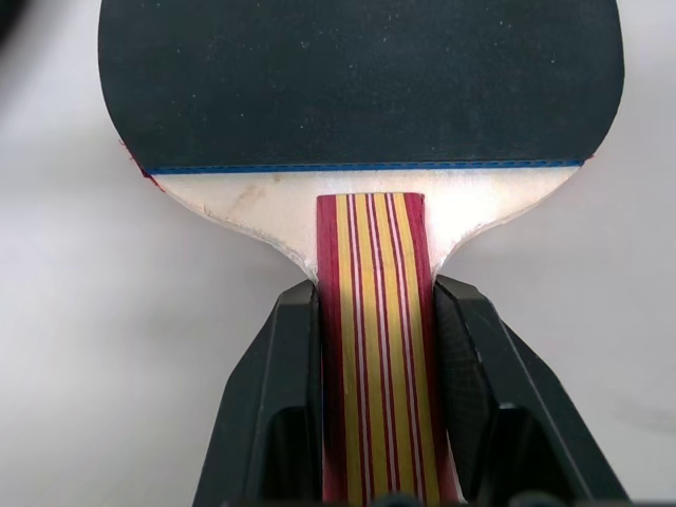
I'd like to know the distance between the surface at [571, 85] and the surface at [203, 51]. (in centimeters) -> 9.3
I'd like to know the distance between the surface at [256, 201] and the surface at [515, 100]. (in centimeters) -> 6.9
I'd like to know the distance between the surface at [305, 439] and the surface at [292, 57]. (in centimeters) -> 8.7
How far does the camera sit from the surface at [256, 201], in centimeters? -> 9.9
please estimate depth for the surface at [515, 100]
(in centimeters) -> 10.3
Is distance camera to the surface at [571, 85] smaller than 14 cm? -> Yes.
